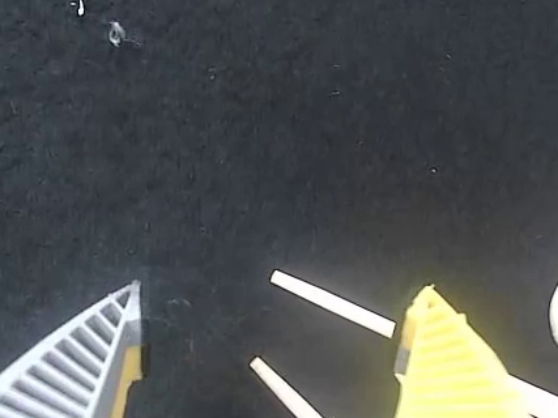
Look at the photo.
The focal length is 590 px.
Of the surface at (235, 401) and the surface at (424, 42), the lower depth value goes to the surface at (235, 401).
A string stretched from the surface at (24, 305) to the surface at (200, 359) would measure 0.059 metres.
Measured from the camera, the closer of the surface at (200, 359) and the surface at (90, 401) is the surface at (90, 401).
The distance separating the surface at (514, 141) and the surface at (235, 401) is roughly 0.158 metres.
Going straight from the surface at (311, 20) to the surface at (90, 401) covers 0.197 metres.
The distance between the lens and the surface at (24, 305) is 0.181 metres.
